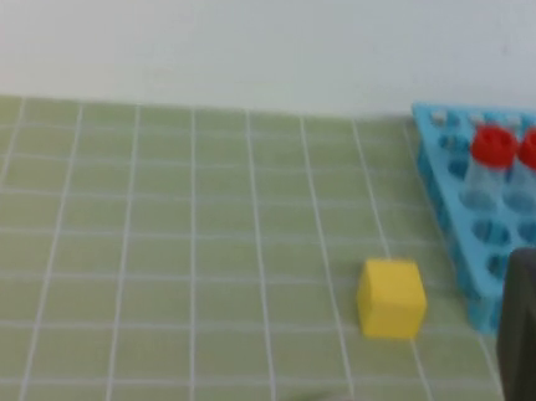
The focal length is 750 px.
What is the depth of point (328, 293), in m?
0.563
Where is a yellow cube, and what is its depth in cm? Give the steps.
Pixel: (391, 296)
Edges: (391, 260), (391, 337)
Apparent span = 337 - 260 = 77 px
Physical span ≈ 5.2 cm
Distance = focal length · physical span / apparent span = 750 · 5.2 / 77 = 50.6 cm
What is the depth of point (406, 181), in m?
0.690
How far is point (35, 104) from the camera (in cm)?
72.0
